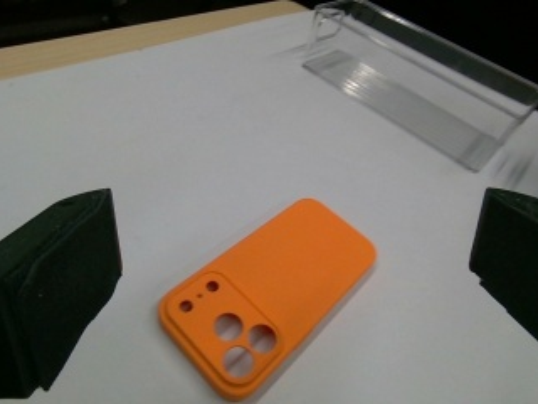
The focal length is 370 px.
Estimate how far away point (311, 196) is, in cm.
31.8
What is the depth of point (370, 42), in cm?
41.8
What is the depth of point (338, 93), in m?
0.45
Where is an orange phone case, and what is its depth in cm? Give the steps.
Position in the image: (241, 313)
Endpoints: (228, 251), (309, 332)
Size in the image = √((309 − 228)² + (332 − 251)²) = 115 px
Real size ≈ 7.4 cm
Distance from the camera = focal length × real size ÷ size in the image = 370 × 7.4 ÷ 115 = 23.8 cm
